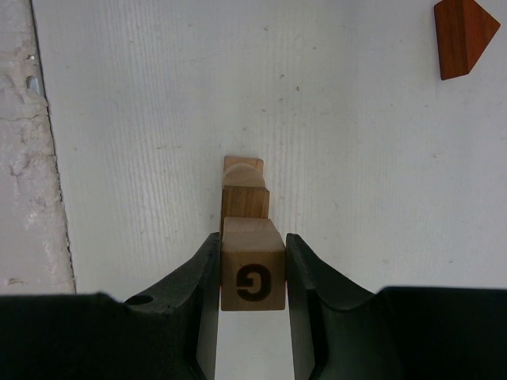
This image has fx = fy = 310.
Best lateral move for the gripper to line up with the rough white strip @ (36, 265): left.
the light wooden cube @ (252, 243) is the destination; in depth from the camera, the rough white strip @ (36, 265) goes closer
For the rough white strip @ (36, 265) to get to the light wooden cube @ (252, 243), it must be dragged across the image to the right.
